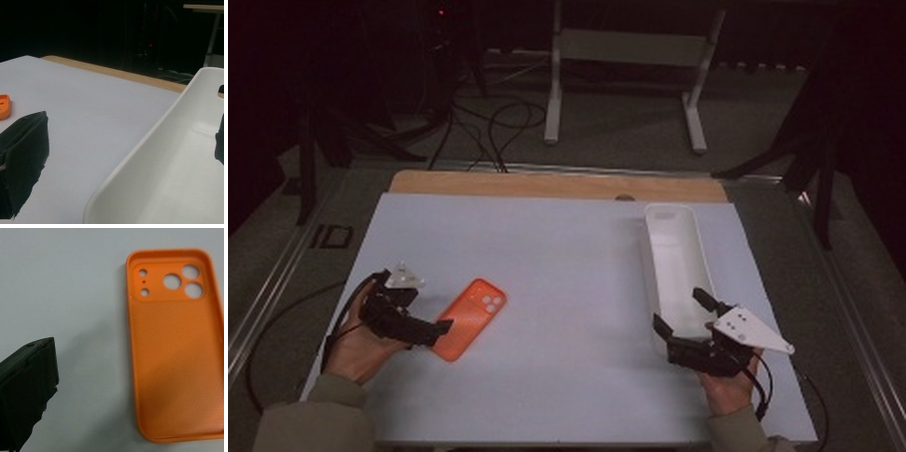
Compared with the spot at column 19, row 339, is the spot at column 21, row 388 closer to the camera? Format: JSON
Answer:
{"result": true}
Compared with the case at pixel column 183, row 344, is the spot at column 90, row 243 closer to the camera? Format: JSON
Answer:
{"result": false}
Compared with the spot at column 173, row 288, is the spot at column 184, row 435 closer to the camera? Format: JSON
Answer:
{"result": true}
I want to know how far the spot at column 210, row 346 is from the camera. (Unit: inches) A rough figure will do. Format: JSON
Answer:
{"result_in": 6}
